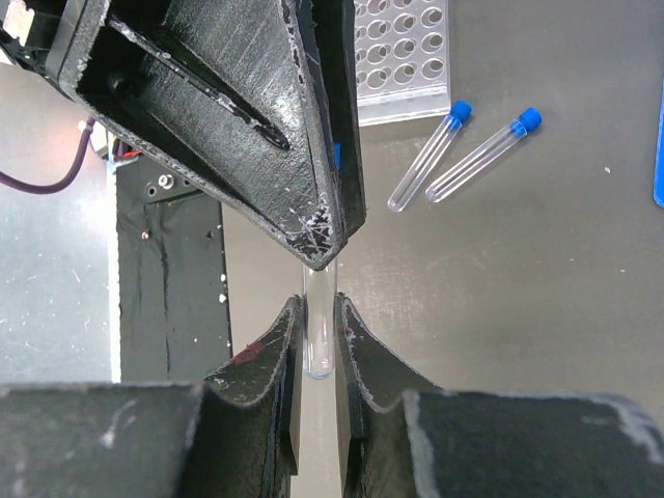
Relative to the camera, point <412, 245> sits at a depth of 11.4 in.
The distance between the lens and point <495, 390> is 10.2 in.
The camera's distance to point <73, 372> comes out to 15.1 in.
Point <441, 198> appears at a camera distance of 11.3 in.
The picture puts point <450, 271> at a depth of 11.0 in.
